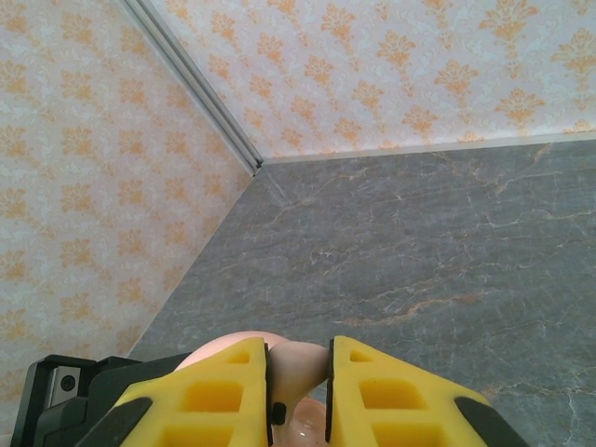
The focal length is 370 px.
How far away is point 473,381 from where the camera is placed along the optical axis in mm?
340

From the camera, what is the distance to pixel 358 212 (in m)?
0.57

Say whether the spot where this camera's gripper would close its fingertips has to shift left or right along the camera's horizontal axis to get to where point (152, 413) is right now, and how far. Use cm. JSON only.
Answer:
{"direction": "left", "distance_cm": 2.5}

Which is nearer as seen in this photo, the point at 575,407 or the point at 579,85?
the point at 575,407

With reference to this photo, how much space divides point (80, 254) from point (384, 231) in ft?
1.69

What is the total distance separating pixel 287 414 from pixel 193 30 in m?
0.74

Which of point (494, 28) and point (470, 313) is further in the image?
point (494, 28)

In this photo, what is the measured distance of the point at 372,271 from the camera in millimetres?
484

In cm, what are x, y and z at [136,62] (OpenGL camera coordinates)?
(-31.3, 29.9, -68.4)

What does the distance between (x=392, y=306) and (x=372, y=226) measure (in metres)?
0.14

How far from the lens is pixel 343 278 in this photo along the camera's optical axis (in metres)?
0.50

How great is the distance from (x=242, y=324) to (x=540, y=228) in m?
0.41

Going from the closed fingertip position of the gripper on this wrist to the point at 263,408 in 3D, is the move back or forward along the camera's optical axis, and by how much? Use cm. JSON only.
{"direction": "back", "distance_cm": 3.2}

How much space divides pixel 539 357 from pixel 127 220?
2.183 feet

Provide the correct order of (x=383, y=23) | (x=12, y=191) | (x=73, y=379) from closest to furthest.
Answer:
(x=73, y=379), (x=383, y=23), (x=12, y=191)

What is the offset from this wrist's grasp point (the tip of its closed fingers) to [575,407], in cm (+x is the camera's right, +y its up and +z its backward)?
(22.1, -11.6, -19.9)

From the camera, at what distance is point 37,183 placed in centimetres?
57.5

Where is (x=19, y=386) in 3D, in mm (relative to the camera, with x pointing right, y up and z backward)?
(-445, -260, -568)

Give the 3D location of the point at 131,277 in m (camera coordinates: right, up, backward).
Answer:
(-0.327, -0.109, -0.697)

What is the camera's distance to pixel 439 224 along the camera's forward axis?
1.575ft

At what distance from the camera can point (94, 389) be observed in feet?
0.39

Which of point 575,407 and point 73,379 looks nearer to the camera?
point 73,379

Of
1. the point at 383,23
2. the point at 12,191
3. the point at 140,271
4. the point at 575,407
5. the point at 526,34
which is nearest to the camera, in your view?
the point at 575,407

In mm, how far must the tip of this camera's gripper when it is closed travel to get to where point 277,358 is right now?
10

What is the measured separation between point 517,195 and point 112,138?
2.163ft

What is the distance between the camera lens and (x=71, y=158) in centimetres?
61.0

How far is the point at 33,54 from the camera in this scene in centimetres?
56.4
